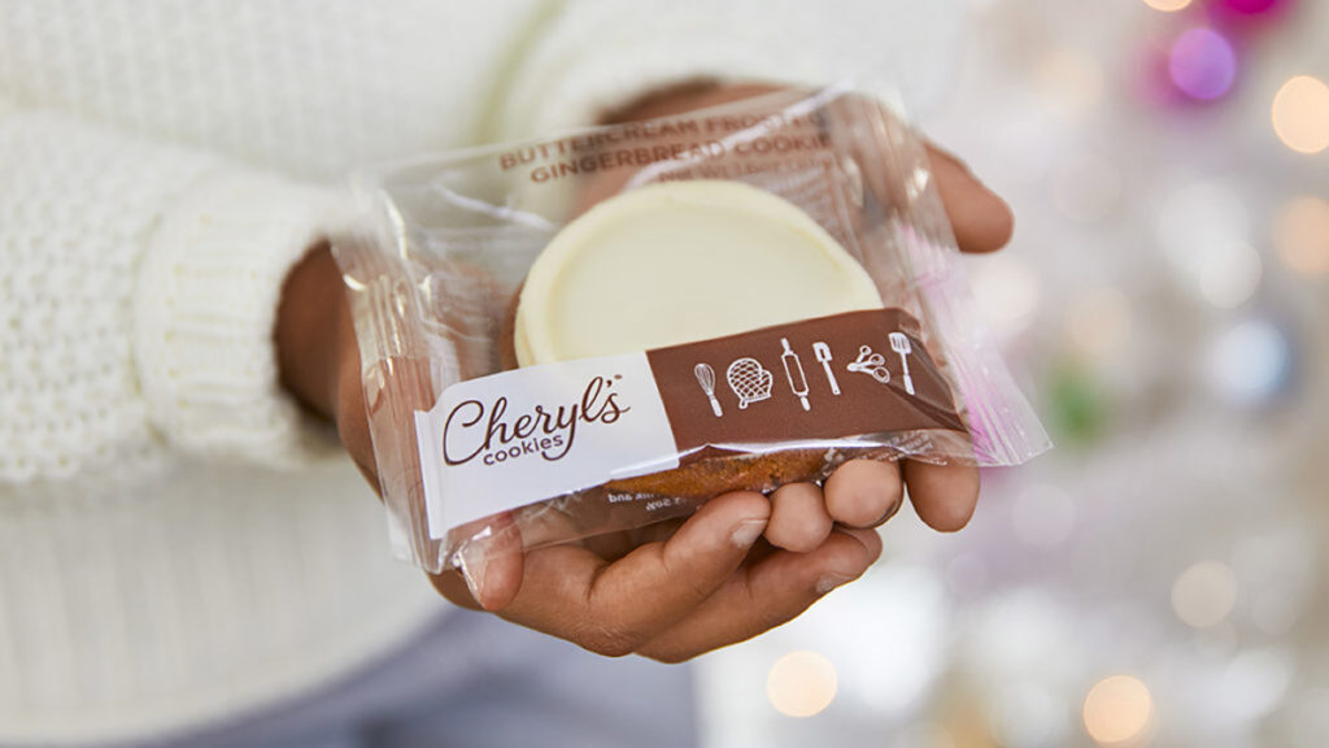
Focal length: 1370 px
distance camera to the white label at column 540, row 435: 24.4 cm
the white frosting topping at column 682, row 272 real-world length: 6.5 cm
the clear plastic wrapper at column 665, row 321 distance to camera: 26.5 cm
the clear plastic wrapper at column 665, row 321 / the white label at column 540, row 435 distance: 3.7 cm
